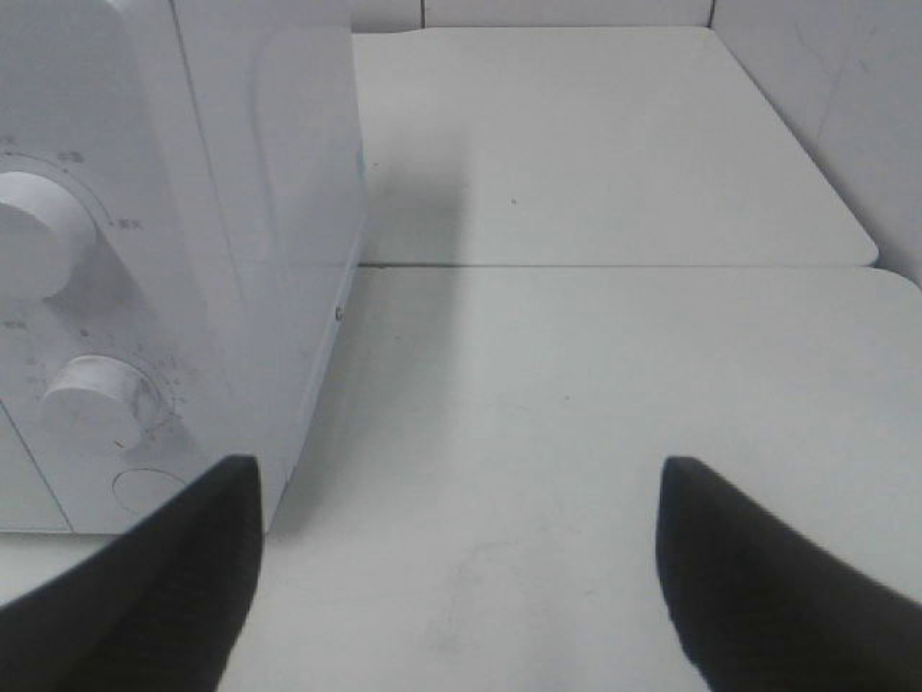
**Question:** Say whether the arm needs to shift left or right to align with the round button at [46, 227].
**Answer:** Left.

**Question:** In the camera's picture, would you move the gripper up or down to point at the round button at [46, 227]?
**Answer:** Up.

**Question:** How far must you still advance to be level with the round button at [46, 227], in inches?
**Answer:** Approx. 4.5 inches.

